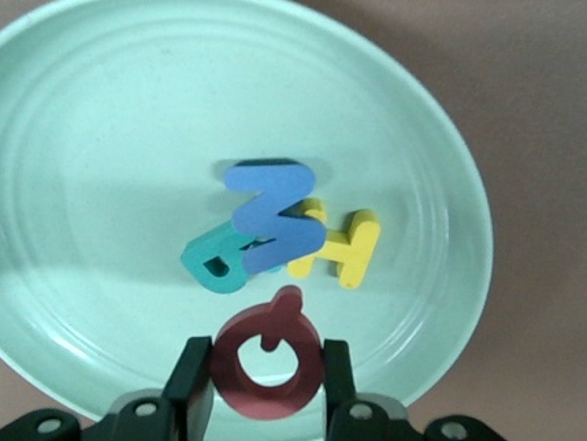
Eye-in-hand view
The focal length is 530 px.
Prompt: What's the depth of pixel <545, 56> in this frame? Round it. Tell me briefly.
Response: Roughly 17 cm from the viewpoint.

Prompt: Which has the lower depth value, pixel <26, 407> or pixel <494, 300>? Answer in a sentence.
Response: Pixel <494, 300> is closest.

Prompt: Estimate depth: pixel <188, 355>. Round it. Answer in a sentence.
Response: It's 15 cm away.

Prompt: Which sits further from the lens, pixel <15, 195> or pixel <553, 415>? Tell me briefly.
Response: Pixel <553, 415>, by depth.

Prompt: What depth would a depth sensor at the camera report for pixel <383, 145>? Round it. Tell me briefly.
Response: 18 cm, roughly.

